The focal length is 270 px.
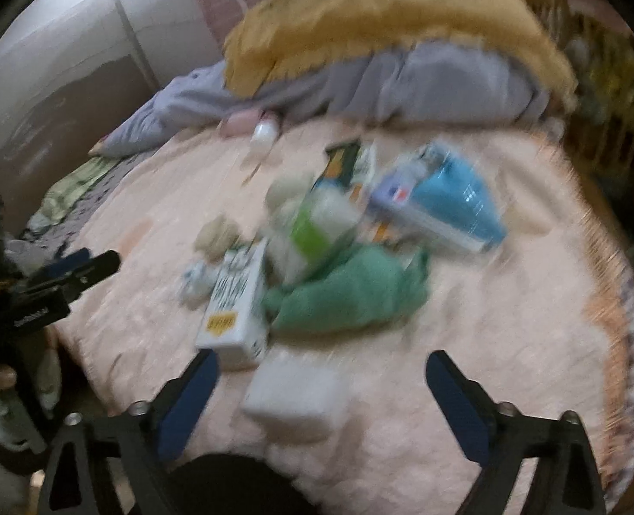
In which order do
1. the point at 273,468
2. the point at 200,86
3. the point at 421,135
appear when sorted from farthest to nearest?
the point at 200,86 > the point at 421,135 > the point at 273,468

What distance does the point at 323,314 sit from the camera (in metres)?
0.17

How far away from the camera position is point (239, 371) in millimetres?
191

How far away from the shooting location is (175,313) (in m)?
0.26

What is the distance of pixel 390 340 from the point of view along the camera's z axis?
0.573 ft

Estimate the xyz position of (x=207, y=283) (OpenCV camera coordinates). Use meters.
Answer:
(-0.110, 0.025, 0.250)

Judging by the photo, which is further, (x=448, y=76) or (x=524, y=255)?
(x=448, y=76)

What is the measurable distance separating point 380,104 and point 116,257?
36.2 cm

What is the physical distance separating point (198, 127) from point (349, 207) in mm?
715

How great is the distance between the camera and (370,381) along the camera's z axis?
0.16 metres

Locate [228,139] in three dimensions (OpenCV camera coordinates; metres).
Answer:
(-0.205, -0.278, 0.555)

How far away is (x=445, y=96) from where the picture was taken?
269 millimetres

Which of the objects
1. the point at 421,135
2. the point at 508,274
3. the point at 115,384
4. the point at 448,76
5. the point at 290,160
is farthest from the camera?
the point at 290,160

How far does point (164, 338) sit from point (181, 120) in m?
0.70

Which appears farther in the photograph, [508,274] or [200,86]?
[200,86]

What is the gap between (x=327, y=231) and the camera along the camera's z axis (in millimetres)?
188

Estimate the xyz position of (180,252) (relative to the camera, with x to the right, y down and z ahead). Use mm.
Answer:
(-190, -9, 339)

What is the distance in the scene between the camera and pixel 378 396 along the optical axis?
0.490 ft

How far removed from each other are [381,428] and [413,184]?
22.2cm

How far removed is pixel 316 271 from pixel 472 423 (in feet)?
0.48

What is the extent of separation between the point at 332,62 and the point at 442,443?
0.50m

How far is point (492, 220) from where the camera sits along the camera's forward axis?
0.18 m

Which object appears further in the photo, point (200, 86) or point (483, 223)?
point (200, 86)
